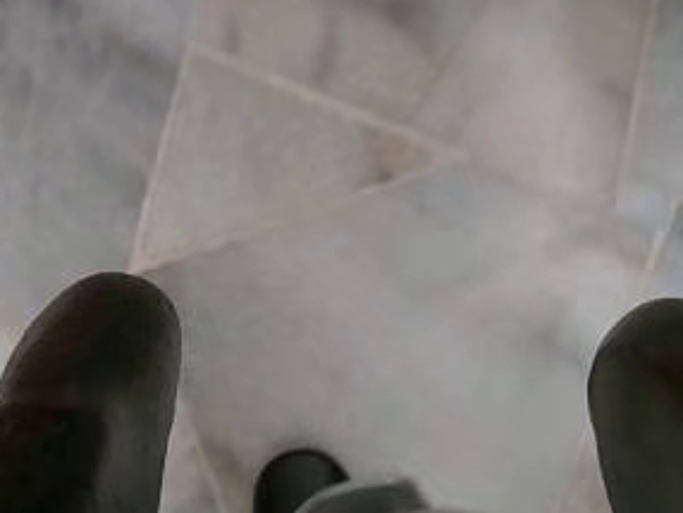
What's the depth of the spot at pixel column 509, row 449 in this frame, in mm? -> 647
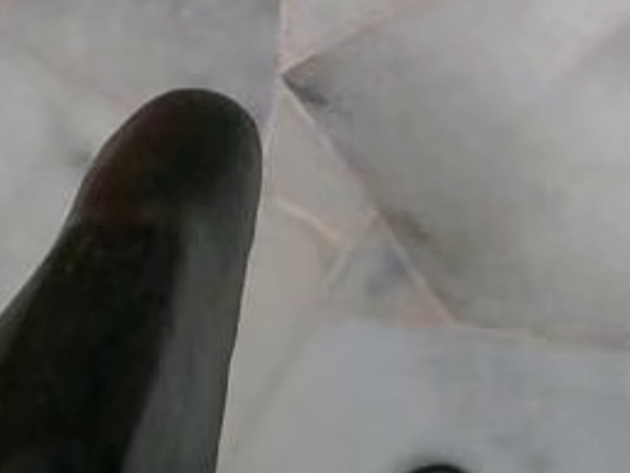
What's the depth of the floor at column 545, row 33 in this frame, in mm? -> 697
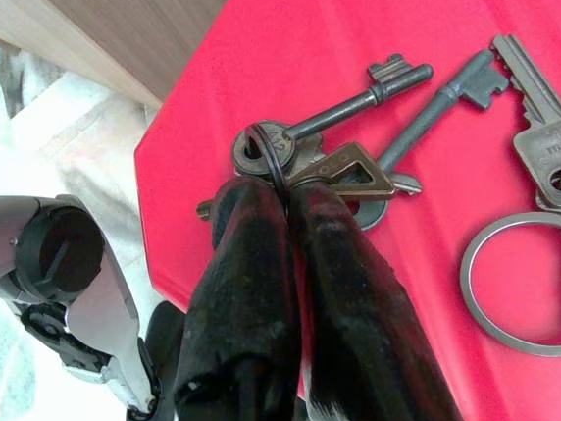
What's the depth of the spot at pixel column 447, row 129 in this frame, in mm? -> 115
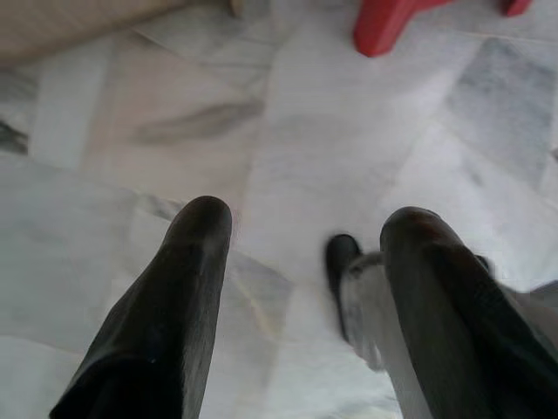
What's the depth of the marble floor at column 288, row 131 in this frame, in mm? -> 668
